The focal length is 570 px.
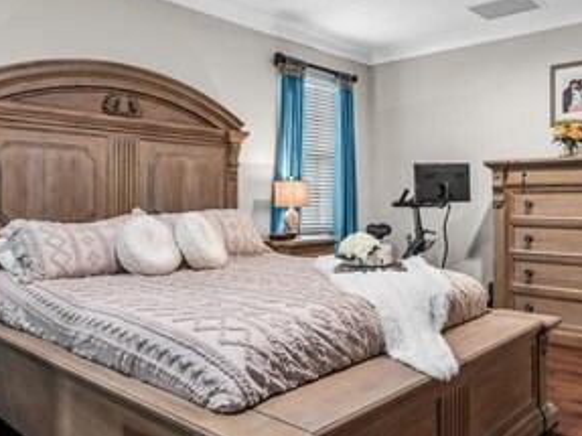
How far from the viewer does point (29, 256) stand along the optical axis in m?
2.84

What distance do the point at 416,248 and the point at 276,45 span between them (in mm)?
2156

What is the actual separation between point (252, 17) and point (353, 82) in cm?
149

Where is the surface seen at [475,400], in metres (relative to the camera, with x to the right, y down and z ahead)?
(0.74, 0.74, 2.40)

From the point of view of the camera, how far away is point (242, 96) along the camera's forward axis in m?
4.77

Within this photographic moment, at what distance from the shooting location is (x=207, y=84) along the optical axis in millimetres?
4486

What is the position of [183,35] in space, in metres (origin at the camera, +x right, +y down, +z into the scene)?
(-0.83, -1.39, 4.28)

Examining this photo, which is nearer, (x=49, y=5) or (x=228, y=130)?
(x=49, y=5)

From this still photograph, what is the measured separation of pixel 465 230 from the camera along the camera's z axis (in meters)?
5.58

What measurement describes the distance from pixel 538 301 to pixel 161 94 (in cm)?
334

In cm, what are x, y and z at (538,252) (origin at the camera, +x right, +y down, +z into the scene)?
(192, 27, 472)

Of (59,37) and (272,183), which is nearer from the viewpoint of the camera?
(59,37)

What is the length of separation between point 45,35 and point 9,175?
93 centimetres

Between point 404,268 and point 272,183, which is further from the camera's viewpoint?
point 272,183

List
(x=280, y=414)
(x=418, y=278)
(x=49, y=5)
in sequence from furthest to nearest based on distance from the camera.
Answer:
(x=49, y=5) > (x=418, y=278) > (x=280, y=414)

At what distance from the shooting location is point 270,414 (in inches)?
64.3

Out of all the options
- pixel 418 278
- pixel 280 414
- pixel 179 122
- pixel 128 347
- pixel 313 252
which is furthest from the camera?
pixel 313 252

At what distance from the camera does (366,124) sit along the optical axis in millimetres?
6195

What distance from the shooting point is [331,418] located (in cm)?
164

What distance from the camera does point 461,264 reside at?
560 centimetres

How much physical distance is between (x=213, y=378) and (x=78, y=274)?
5.11ft

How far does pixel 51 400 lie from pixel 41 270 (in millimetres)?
841

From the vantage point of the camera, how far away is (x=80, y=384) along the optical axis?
78.5 inches
